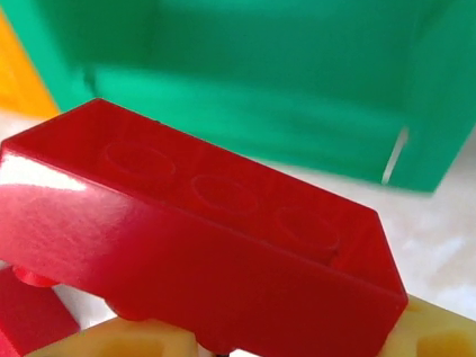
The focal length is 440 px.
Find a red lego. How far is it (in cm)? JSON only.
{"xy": [117, 206], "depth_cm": 5.7}
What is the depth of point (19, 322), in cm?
16.2
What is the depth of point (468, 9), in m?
0.102
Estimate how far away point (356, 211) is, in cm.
7.8
